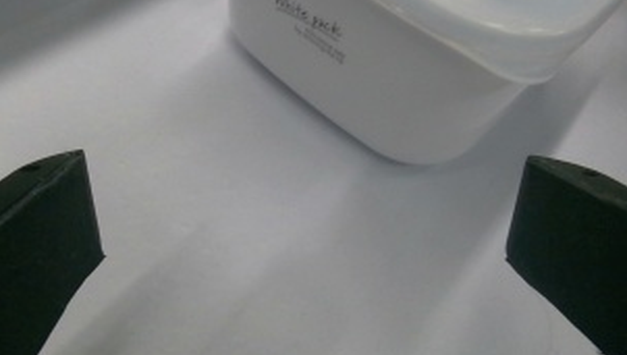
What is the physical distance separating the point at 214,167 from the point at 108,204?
3.4 cm

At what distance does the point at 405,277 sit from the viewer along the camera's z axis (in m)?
0.136

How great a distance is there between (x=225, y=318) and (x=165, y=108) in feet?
0.248

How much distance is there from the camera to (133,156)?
14.0 centimetres

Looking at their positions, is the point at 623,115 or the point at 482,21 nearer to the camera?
the point at 482,21

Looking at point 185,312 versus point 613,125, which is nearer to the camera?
point 185,312

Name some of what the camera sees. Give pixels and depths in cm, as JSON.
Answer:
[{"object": "container", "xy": [414, 46], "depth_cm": 11.8}]

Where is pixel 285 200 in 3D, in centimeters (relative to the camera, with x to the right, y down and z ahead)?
(-0.9, 0.7, 14.3)

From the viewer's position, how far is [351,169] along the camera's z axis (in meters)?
0.154

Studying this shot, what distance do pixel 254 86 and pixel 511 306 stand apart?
4.39 inches

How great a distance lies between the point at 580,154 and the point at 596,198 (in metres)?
0.116

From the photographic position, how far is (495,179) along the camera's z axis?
16.4 centimetres

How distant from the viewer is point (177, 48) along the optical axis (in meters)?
0.169

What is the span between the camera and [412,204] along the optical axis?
15.1 centimetres

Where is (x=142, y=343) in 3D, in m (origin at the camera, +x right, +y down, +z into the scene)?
(-0.044, 0.043, 0.111)

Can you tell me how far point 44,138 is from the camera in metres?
0.137

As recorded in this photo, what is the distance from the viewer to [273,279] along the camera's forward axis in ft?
0.419

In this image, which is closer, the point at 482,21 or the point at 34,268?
the point at 34,268
